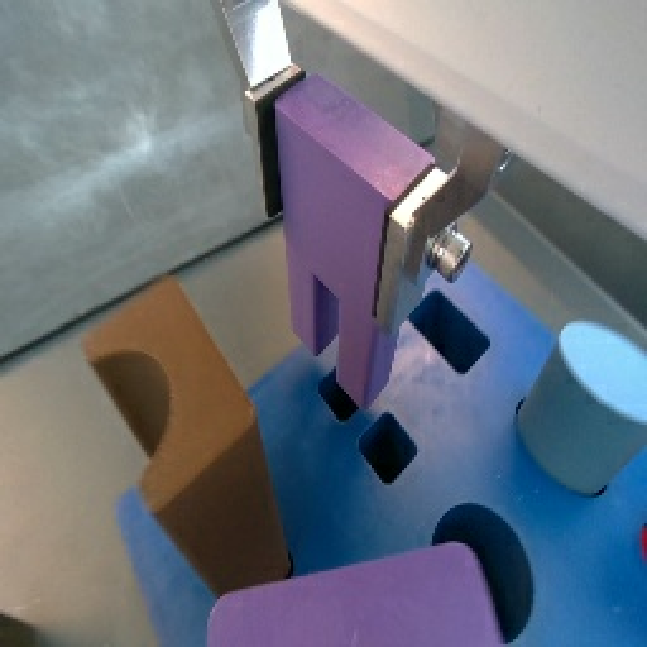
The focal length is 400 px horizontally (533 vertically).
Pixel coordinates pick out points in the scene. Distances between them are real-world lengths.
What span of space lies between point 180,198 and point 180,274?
4.7 centimetres

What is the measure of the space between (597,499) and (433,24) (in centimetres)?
18.4

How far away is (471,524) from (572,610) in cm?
4.5

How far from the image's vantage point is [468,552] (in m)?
0.08

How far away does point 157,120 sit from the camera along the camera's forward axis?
1.049 feet

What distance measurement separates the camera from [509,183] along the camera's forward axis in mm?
357

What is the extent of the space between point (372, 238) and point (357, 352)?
0.169 ft

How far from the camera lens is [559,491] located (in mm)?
183

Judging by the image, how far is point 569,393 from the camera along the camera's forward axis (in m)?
0.16

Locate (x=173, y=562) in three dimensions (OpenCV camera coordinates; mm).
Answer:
(-63, 79, 173)

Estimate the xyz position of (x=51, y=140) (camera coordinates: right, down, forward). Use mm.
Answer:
(-201, -104, 296)

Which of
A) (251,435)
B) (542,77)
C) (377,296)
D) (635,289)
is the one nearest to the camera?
(542,77)

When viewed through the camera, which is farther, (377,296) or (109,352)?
(377,296)

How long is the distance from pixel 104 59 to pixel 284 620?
34.6 cm

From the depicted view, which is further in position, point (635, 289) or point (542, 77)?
point (635, 289)

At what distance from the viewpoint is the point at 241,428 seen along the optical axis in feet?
0.30

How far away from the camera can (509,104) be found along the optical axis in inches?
2.73

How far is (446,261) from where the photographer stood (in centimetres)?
10.9

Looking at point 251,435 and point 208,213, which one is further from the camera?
point 208,213

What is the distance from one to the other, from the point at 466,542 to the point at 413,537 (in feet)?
0.15

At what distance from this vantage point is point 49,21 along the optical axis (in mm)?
295

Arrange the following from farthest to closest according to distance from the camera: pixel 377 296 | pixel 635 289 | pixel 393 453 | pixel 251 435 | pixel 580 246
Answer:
pixel 580 246
pixel 635 289
pixel 393 453
pixel 377 296
pixel 251 435

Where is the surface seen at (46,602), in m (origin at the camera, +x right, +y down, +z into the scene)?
(-0.147, 0.114, 0.213)
